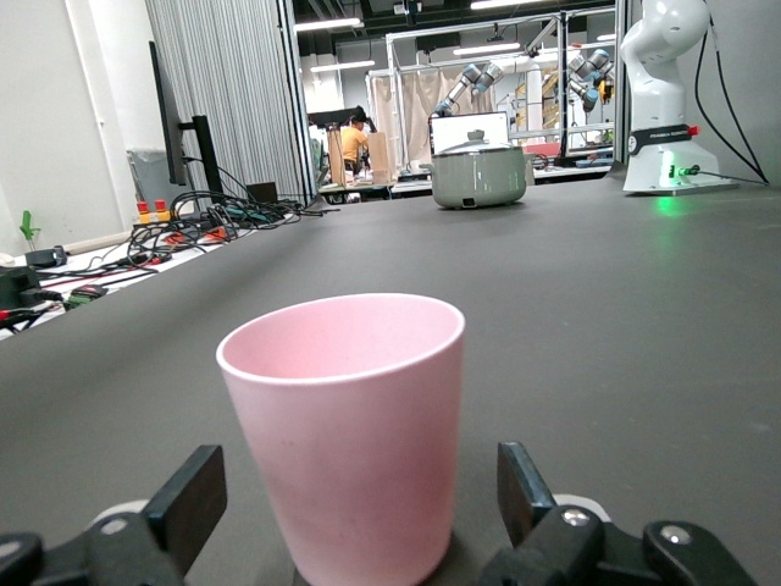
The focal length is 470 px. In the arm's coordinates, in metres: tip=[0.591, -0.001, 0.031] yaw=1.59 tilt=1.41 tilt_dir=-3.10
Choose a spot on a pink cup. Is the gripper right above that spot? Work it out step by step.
Pink cup: at (348, 427)
Where the gripper would land: (374, 537)
Gap right in the image ≈ 0.003 m
Gap up in the image ≈ -0.038 m, ignoring height (the point only appears above the landing spot because of the viewpoint)
Image right, in the arm's axes = (cos(yaw), sin(yaw)) = (cos(1.59), sin(1.59)) = (-0.019, 1.000)
Image up, in the arm's axes = (-sin(yaw), cos(yaw)) = (-1.000, -0.019)
Move = gap right * image right + gap up * image up = 0.003 * (-0.019, 1.000) + (-0.038) * (-1.000, -0.019) = (0.038, 0.004) m
Goal = tip + move = (0.591, -0.001) + (0.038, 0.004) = (0.629, 0.003) m
Length of the move = sqrt(0.038^2 + 0.004^2) = 0.038 m
Lined up (within 0.02 m)? 0.038 >= 0.02, so no
